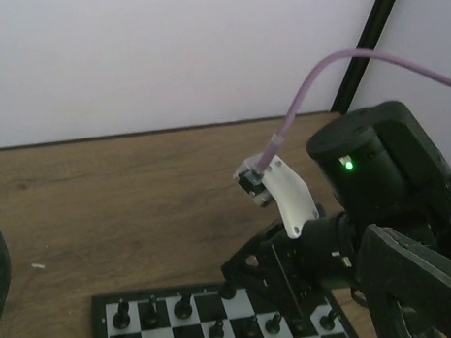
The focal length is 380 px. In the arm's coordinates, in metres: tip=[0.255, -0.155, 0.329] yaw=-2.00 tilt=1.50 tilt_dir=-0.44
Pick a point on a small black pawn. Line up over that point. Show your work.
Small black pawn: at (183, 309)
Going straight down, the gripper lands: below the image
Error right in the image ≈ 0.047 m
Error up in the image ≈ 0.182 m
Image right, in the arm's axes = (cos(yaw), sin(yaw)) = (cos(-2.00), sin(-2.00)) = (-0.416, -0.909)
Image up, in the arm's axes = (-sin(yaw), cos(yaw)) = (0.909, -0.416)
Move = error right × image right + error up × image up = 0.047 × (-0.416, -0.909) + 0.182 × (0.909, -0.416) = (0.146, -0.118) m
Goal = tip + move = (0.255, -0.155) + (0.146, -0.118) = (0.401, -0.273) m
Length of the move = √(0.146² + (-0.118)²) = 0.188 m
Already lined up (within 0.02 m)? 0.188 ≥ 0.02, so no
